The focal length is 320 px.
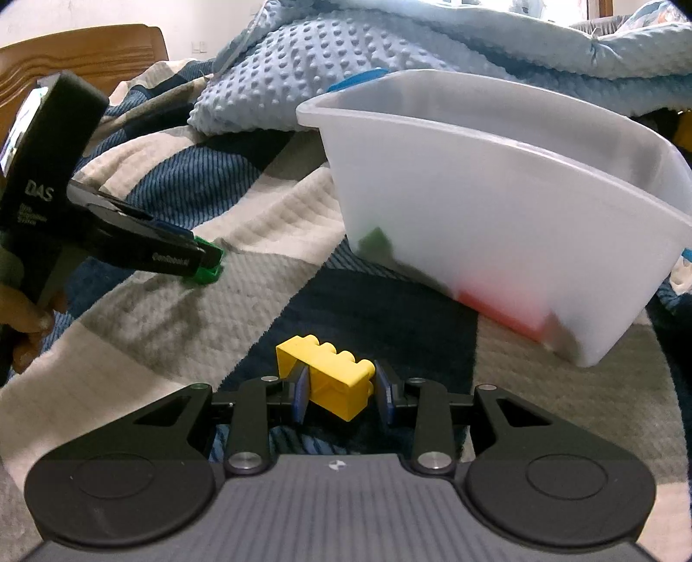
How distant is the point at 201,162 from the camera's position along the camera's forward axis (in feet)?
1.158

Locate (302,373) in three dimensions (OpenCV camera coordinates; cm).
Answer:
(-1.4, 3.0, 11.5)

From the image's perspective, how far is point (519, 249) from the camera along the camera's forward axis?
164 mm

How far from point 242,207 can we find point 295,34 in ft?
0.794

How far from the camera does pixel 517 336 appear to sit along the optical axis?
201mm

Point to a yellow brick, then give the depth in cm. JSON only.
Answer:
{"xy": [333, 381], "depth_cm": 12.4}

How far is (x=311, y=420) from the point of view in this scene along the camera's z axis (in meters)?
0.156

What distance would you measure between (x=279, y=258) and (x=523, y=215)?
0.655 feet

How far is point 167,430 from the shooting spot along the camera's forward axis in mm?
61

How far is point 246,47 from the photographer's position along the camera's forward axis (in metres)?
0.345

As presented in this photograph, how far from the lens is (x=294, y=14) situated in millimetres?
344

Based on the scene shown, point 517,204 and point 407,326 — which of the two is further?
point 407,326

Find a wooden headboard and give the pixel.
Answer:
(87, 56)

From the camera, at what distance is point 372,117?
0.160 metres

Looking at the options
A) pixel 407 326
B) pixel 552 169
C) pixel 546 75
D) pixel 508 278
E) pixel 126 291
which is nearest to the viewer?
pixel 552 169

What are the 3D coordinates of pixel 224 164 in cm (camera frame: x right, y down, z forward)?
(-14.2, -15.4, 35.5)

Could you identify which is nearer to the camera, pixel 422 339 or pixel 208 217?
pixel 422 339

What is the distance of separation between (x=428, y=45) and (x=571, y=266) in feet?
1.001

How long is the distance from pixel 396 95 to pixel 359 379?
0.876ft

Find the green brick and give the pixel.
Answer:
[203, 275]
